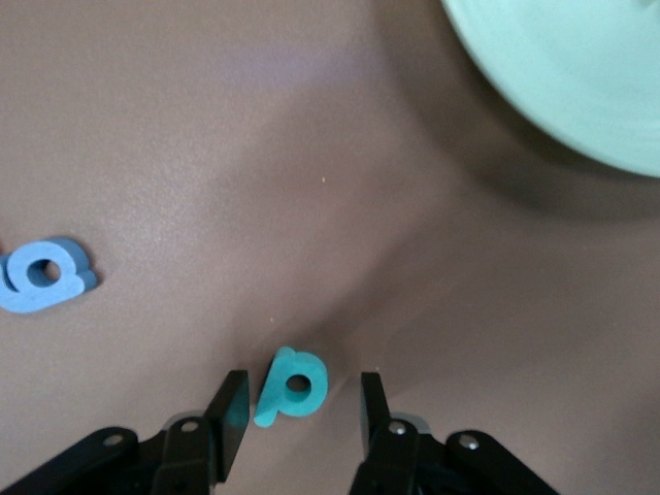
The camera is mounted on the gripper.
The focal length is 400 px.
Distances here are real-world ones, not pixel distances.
The straight-line distance between pixel <502, 415> and pixel <635, 112> is 5.1 inches.
A straight line from pixel <164, 402> to pixel <198, 266> would be 2.3 inches long.
Pixel <502, 415> has a depth from the camera of 6.8 inches.
From where the picture was taken, pixel <245, 341> is about 6.3 inches away.
Measured in 3D, the distance from pixel <613, 142> to pixel <426, 332> is 3.8 inches.
From the viewpoint of this photo, pixel <613, 142> is 5.4 inches away.
